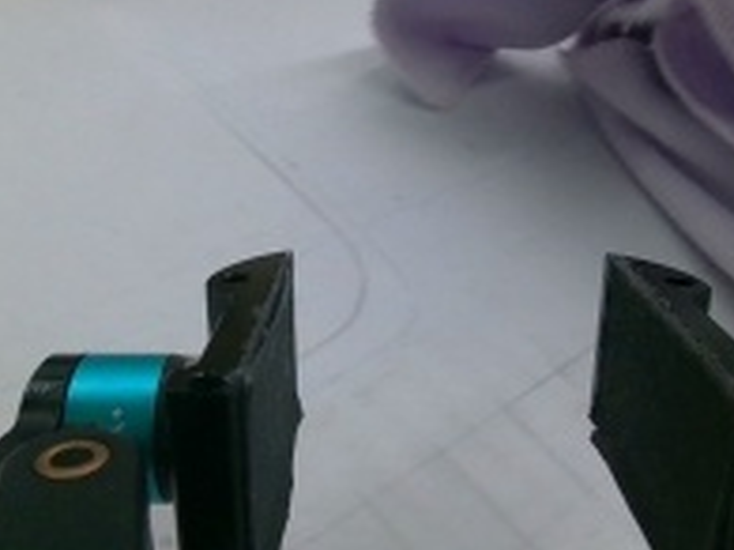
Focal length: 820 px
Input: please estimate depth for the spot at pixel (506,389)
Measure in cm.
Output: 18 cm
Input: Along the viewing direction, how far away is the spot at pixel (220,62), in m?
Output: 0.25 m
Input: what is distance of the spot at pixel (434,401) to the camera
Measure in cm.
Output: 17 cm
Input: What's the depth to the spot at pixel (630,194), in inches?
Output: 9 in
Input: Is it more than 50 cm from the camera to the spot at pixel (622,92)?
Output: No
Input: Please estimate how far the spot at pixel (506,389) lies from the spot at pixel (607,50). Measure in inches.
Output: 5 in
